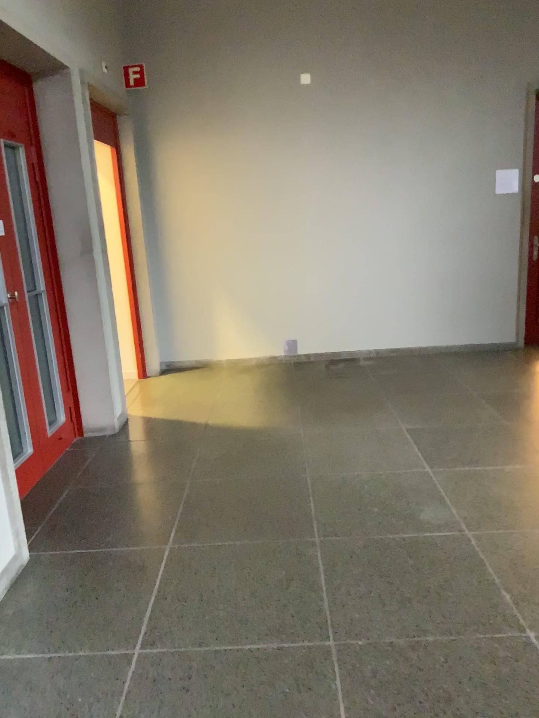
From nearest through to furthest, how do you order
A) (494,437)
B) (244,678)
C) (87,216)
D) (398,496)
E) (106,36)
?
(244,678), (398,496), (494,437), (87,216), (106,36)

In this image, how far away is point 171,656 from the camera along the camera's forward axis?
204 cm

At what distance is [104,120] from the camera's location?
4832mm

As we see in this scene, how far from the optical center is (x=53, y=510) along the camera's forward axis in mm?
3109

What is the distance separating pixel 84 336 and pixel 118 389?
47 centimetres

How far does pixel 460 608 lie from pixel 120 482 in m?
1.98

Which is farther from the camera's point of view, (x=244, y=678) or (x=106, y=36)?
(x=106, y=36)

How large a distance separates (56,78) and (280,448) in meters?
2.68

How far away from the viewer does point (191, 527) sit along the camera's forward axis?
113 inches

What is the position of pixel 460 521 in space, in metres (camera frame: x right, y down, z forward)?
(0.90, 0.80, 2.78)

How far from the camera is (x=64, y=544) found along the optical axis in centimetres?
278

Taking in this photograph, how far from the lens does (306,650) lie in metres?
2.03

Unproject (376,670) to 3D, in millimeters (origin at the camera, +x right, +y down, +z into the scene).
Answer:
(351, 1041, 1934)

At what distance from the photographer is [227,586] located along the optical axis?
7.89 feet

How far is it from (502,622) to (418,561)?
44 centimetres

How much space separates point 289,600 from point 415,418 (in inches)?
84.3

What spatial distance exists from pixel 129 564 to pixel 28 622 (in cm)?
47

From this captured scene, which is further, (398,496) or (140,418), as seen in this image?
(140,418)

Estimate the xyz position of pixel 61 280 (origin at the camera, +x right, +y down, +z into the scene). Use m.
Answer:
(-1.37, -0.47, 3.94)

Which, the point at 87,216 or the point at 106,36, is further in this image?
the point at 106,36

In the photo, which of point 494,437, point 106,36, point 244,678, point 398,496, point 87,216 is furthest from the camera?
point 106,36

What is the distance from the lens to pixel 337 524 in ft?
9.27

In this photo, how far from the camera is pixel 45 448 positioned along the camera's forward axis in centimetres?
361
